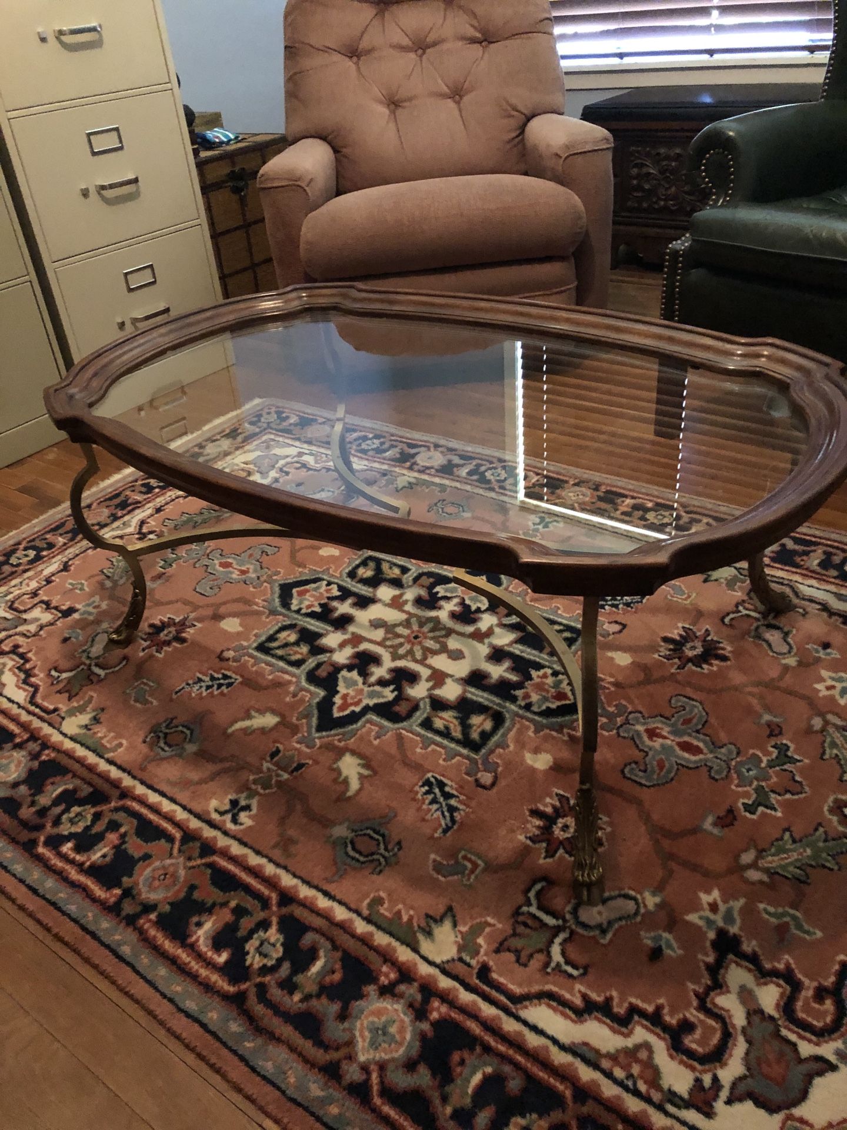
Q1. How much does the chair seat cushion seen at (440, 225) measure along its longest side?
A1. 48 cm

Q2. Along whichever side is longest, how long is the brass hoof foot seen at (587, 847)?
A2. 12 cm

Q3. From the camera's point of view, is the chair seat cushion seen at (440, 225) or the window sill farther away?
A3. the window sill

Q4. How far does the camera sit from the brass hoof foot seen at (587, 847)?
A4. 123 cm

